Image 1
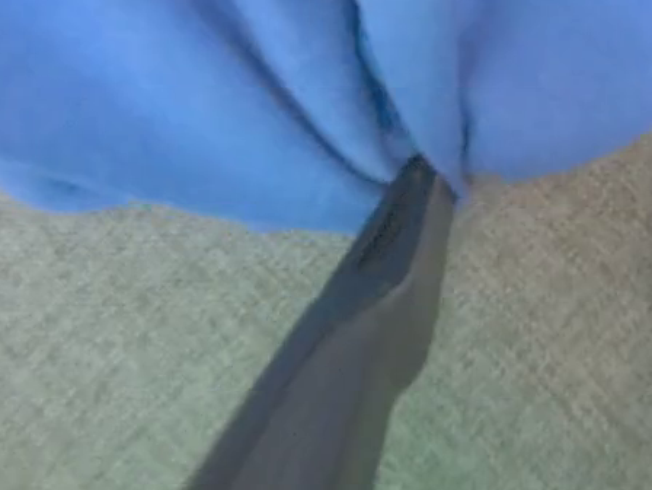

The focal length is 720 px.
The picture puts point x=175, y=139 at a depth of 11.3 cm.
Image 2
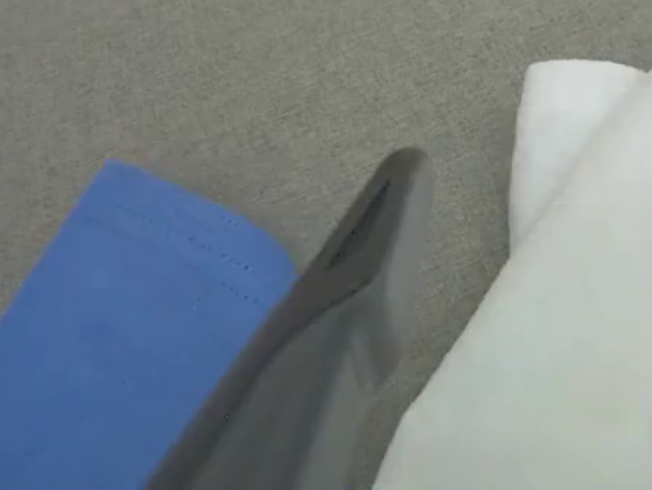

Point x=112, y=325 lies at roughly 22.0 cm from the camera.
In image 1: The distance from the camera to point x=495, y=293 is 10.4 cm.
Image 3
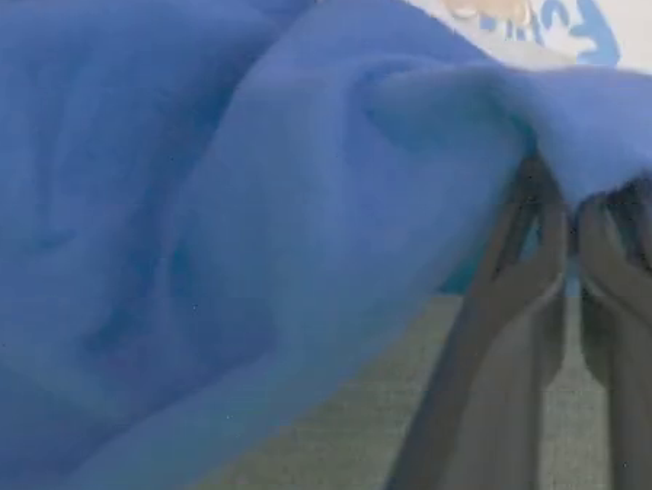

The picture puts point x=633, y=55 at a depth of 18.3 cm.
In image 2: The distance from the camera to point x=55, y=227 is 25.2 cm.
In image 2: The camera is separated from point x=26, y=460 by 21.7 cm.
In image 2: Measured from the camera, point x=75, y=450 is 21.4 cm away.
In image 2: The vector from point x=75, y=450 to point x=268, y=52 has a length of 12.8 cm.
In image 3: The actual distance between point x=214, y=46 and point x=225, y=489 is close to 9.1 cm.
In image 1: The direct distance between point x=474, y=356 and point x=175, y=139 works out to 5.4 cm.
